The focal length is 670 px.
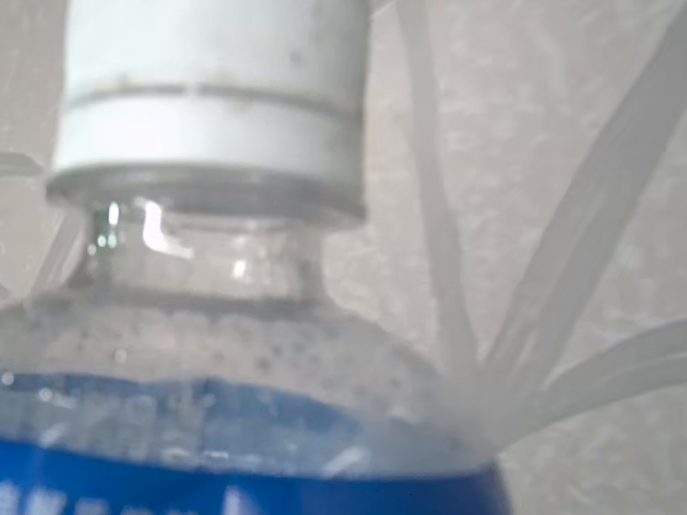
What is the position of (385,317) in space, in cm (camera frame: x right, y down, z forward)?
(2.4, 4.0, 47.7)

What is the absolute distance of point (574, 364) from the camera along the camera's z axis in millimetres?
463

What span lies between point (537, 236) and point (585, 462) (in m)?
0.136

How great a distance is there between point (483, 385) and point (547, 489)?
0.074 meters

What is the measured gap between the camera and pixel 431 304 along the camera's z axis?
475mm

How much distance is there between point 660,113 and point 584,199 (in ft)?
0.181

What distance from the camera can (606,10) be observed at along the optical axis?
1.510ft

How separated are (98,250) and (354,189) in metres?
0.027

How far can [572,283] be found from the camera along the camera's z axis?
0.463m

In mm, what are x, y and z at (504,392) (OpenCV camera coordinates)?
(99, 85, 469)

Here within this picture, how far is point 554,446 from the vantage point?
0.465 m

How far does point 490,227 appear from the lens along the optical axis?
18.50 inches

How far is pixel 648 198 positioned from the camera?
1.501 ft

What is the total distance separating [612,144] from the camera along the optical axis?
460 millimetres

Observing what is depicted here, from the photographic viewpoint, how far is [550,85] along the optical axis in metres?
0.465

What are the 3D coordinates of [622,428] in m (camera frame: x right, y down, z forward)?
(0.164, 0.102, 0.459)
